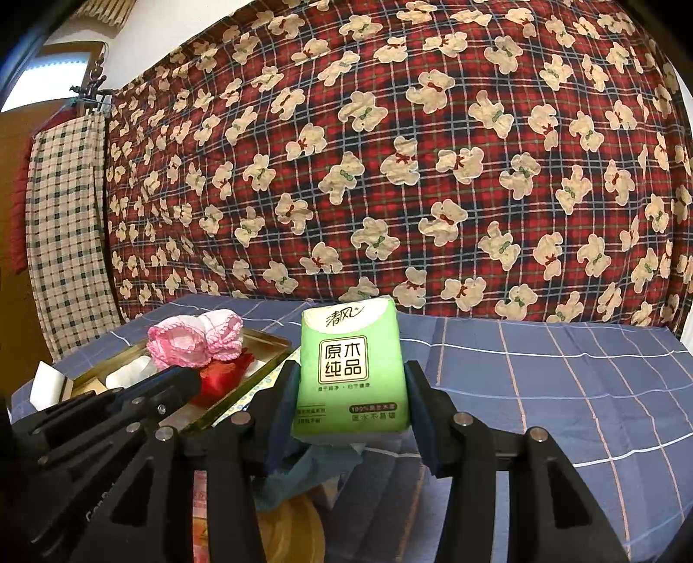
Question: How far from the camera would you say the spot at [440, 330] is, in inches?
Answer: I'd say 14.7 inches.

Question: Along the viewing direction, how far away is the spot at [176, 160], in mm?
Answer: About 475 millimeters.

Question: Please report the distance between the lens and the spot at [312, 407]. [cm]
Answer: Roughly 10.2 centimeters.

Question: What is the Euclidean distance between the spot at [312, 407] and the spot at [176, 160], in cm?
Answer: 66.3 centimeters

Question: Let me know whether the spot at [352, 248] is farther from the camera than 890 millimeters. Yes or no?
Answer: No

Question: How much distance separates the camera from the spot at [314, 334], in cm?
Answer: 12.5 centimeters or so.

